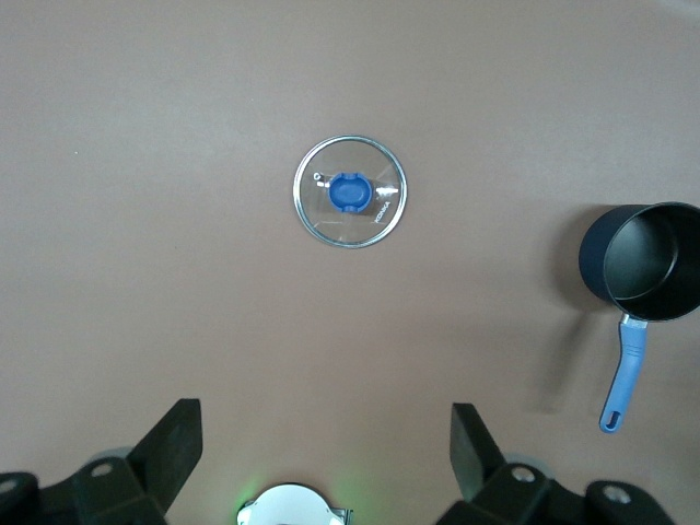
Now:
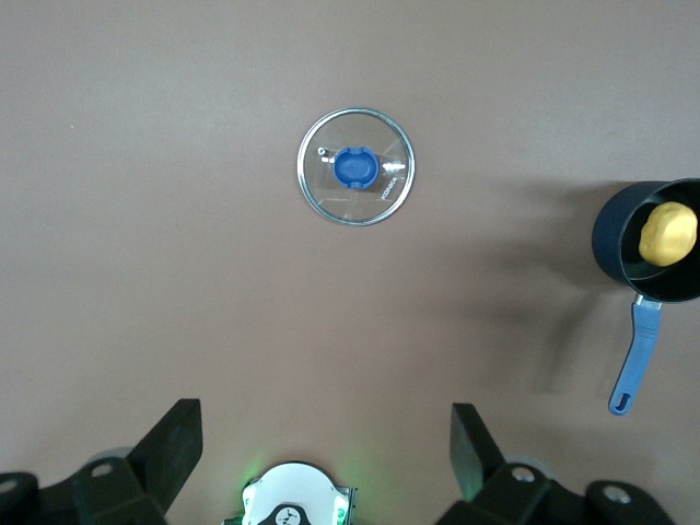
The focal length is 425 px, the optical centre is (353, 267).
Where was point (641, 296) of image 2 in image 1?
[627, 316]
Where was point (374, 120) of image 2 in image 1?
[368, 147]
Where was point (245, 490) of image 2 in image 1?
[240, 513]
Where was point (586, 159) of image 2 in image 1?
[571, 183]
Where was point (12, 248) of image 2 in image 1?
[12, 271]
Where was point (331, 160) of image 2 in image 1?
[327, 184]
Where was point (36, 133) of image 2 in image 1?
[40, 159]
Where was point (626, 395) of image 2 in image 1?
[616, 413]
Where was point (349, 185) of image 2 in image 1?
[343, 209]
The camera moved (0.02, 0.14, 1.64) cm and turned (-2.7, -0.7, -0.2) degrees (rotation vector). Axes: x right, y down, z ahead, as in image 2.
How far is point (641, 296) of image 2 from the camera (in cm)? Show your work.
Same point in image 1: (627, 316)
Lens distortion: small
Without the rotation = (627, 316) rotated by (2.7, 0.7, 0.2) degrees = (633, 297)
Shift in x = 633 - 641 = -8 px, too small to triangulate
Depth by eye ≈ 59.9 cm
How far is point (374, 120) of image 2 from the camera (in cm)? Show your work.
Same point in image 1: (368, 147)
Lens distortion: small
Without the rotation = (368, 147) rotated by (2.7, 0.7, 0.2) degrees = (374, 125)
Shift in y = 125 - 120 = 5 px, too small to triangulate
Depth by eye ≈ 61.5 cm
